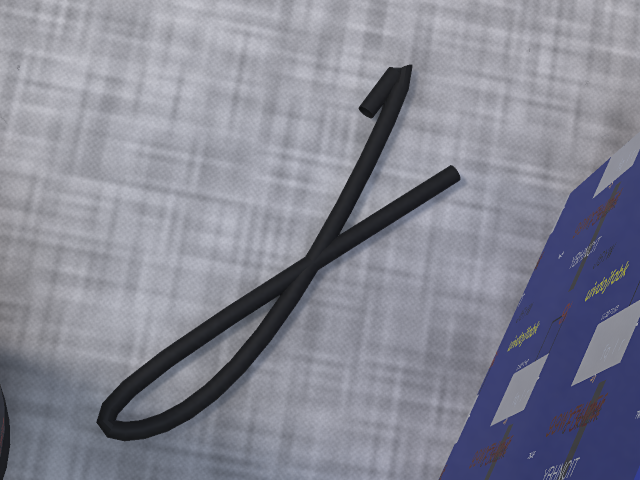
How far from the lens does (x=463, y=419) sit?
20.96 inches

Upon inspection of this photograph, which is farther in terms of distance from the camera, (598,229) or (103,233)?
(103,233)

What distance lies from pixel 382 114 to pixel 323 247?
0.054 metres

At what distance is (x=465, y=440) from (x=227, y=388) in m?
0.081

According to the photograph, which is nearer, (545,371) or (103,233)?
(545,371)

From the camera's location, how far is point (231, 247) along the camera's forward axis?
0.535m

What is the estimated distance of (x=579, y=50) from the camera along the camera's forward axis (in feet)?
1.877

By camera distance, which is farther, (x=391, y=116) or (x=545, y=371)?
(x=391, y=116)

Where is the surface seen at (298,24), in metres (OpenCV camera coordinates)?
(-0.008, -0.077, 0.558)

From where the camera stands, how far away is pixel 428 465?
1.728 ft

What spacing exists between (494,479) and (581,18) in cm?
20.8

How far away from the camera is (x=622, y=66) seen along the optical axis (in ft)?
1.880

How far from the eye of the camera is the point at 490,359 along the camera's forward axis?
0.539 meters

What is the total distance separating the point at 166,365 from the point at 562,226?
0.143 meters

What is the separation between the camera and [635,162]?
1.534 ft

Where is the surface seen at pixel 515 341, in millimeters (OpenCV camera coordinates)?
(64, 33, 514)

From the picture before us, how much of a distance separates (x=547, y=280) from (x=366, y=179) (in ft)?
0.244

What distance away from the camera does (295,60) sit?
0.555m

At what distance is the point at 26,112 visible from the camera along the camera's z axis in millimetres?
535

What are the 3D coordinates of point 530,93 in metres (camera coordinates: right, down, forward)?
(0.076, -0.053, 0.565)

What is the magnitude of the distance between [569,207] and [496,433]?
0.106m
